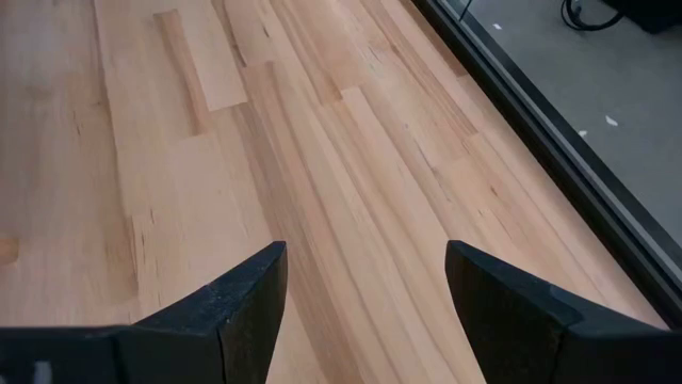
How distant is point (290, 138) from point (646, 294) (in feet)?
1.134

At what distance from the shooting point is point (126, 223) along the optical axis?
0.966 ft

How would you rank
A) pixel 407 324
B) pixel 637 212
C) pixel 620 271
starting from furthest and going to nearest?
1. pixel 637 212
2. pixel 620 271
3. pixel 407 324

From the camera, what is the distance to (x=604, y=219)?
0.309 metres

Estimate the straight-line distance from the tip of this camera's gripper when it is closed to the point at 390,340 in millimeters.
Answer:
183

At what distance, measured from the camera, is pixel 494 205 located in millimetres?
325

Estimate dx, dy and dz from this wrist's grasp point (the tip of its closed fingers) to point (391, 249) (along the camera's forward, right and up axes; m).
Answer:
(0.189, 0.035, -0.029)

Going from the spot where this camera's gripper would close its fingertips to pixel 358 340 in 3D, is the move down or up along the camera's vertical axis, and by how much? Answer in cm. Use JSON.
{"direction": "down", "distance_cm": 9.3}

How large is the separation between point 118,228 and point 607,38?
236.9 centimetres

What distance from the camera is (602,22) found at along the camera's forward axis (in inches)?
71.87

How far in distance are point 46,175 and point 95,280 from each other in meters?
0.119

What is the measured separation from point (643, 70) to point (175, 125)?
2240mm

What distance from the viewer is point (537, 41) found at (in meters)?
1.771

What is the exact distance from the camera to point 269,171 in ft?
1.071

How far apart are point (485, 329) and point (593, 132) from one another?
1828 mm

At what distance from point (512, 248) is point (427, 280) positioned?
0.280 feet

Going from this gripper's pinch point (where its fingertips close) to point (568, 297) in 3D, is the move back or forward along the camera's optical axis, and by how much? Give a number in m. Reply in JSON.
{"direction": "back", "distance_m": 0.041}

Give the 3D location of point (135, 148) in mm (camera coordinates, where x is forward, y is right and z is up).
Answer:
(330, -194, 44)

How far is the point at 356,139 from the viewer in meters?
0.350

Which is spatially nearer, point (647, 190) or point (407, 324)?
point (407, 324)

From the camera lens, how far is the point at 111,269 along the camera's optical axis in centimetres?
27.6

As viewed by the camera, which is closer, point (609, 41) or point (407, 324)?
point (407, 324)

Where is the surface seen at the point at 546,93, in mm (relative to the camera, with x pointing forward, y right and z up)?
(1606, 975, 473)

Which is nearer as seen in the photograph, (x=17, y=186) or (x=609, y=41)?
(x=17, y=186)

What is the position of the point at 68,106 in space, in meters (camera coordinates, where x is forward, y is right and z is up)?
(0.348, -0.275, 0.090)

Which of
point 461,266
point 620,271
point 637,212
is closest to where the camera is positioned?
point 461,266

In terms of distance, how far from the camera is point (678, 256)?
125.7 centimetres
